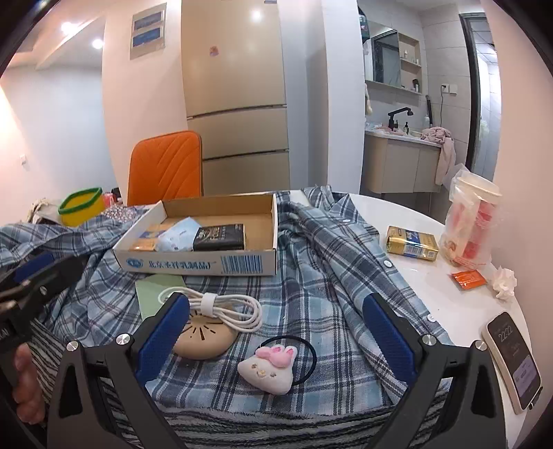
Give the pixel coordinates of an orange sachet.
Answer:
(468,278)

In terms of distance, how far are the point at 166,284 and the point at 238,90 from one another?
1007 mm

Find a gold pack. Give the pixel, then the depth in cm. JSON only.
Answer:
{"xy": [412, 244], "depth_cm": 27.5}

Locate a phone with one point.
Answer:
(513, 360)

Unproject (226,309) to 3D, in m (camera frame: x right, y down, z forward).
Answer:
(-0.048, 0.075, 0.193)

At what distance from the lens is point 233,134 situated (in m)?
1.001

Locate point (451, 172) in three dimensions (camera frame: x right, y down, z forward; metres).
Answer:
(1.392, -0.477, 1.206)

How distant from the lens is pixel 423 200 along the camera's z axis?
1.769 metres

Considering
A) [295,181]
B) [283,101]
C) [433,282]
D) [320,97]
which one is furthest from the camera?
[295,181]

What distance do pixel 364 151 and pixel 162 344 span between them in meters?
1.544

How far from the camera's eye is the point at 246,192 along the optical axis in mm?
1177

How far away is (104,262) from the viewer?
0.285 metres

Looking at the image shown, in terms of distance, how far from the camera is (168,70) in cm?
109.2

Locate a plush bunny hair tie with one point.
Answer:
[271, 368]

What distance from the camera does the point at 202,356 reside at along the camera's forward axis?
163mm

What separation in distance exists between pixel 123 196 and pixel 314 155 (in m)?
1.711

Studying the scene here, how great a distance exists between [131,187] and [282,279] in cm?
67.7

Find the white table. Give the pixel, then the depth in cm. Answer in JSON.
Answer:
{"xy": [432, 286], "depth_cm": 22.9}

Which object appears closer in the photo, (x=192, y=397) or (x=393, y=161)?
(x=192, y=397)

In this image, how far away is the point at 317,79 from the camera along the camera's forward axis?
109.8 cm

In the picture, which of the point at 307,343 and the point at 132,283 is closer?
the point at 307,343

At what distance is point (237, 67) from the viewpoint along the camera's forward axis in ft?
2.668
